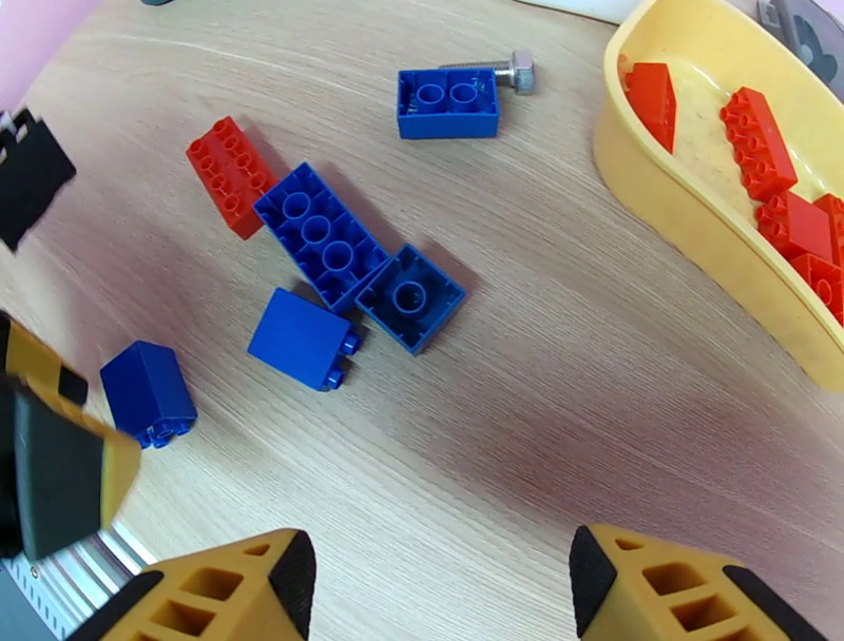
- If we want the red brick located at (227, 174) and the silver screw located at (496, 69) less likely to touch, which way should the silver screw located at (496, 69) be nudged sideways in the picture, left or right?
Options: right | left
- right
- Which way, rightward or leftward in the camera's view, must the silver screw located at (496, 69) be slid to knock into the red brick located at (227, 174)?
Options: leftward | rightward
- leftward
